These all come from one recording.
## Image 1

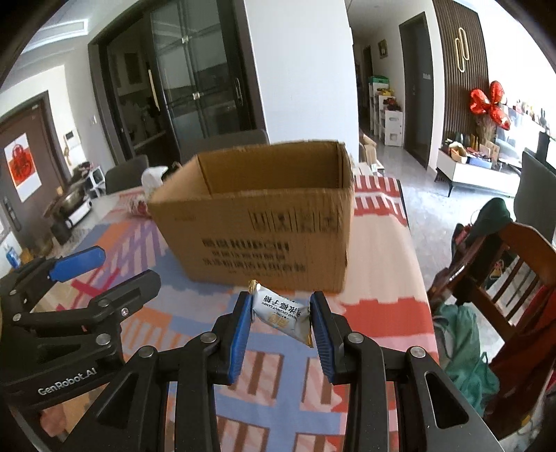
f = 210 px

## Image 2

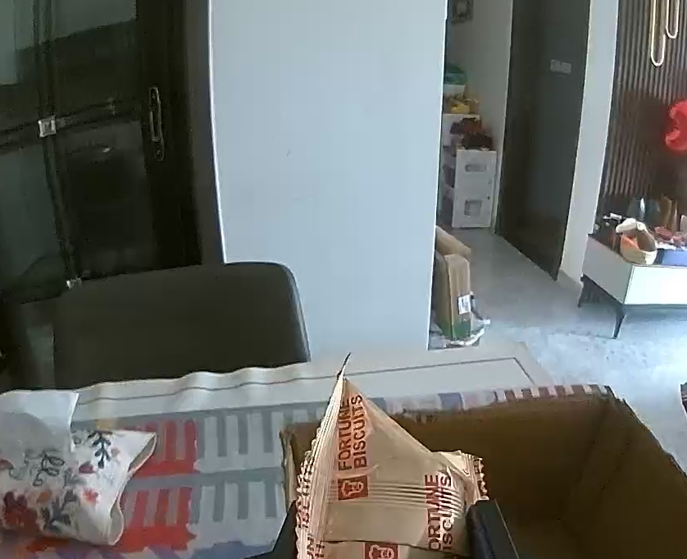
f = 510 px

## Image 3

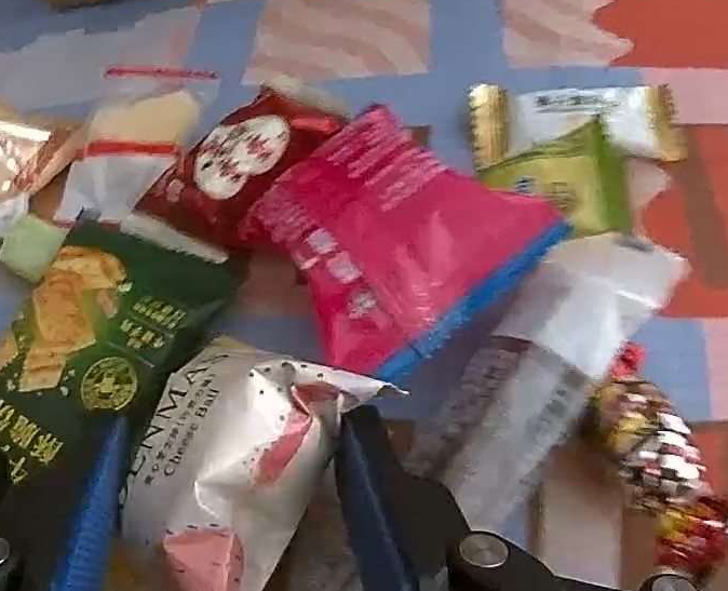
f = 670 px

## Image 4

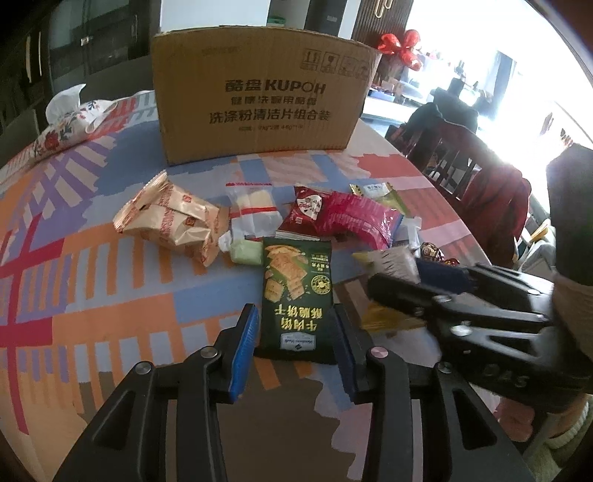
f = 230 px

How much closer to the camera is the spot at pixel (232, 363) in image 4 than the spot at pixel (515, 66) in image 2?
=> 300.0 cm.
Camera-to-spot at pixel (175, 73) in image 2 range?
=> 122.9 cm.
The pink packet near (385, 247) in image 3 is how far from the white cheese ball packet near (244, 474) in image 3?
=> 5.2 cm.
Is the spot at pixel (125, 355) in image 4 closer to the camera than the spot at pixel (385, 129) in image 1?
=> Yes.
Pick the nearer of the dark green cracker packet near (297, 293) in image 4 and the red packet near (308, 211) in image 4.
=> The dark green cracker packet.
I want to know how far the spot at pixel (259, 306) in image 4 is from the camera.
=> 14.6 cm.
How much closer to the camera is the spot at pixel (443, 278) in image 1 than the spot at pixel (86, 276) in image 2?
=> 114.6 cm.
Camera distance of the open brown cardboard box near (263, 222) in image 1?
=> 19.9 cm.
